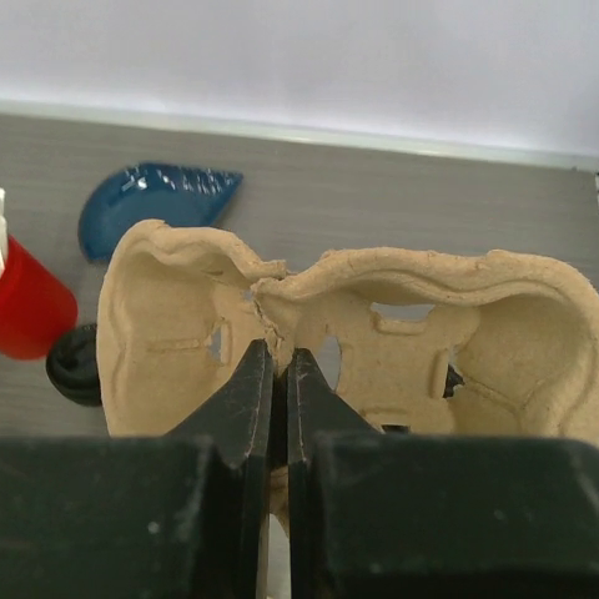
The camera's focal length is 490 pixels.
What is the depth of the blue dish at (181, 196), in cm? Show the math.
True size ≈ 20.8 cm
Edge pixels: (79, 227), (237, 172)
Size in the image = sqrt((237 - 79)^2 + (227 - 172)^2) = 167 px
Distance = focal length * true size / size in the image = 490 * 20.8 / 167 = 61.0 cm
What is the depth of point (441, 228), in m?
0.634
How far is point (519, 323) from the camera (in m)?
0.149
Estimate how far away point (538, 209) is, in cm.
64.6
